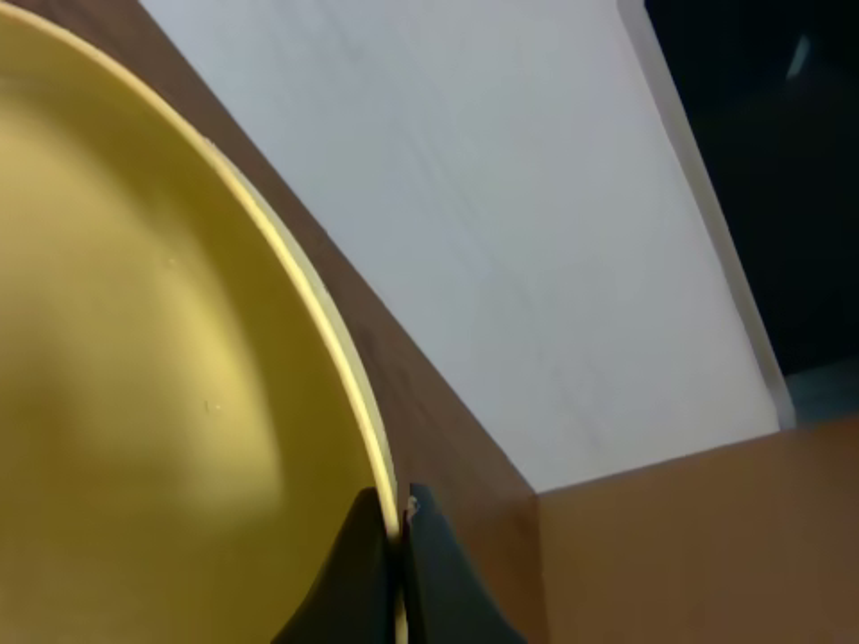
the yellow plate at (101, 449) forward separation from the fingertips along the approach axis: 33 millimeters
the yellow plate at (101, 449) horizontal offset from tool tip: left 62 millimeters
